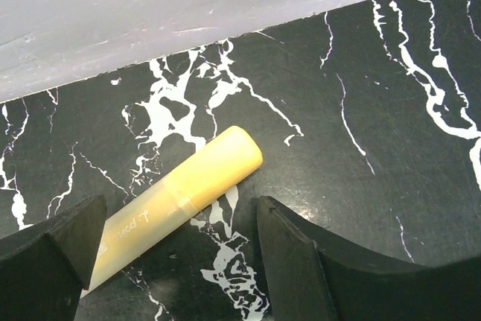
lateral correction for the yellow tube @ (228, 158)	right
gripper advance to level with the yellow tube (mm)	15
